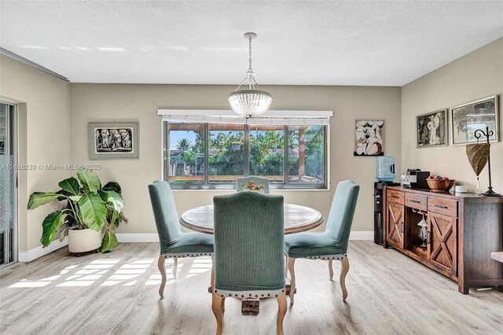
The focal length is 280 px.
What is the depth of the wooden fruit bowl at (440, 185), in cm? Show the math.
Opposite edges: (427, 183), (454, 183)
Real size ~ 30.7 cm
Apparent size = 454 - 427 = 27 px
Distance = focal length * real size / apparent size = 280 * 30.7 / 27 = 318.4 cm
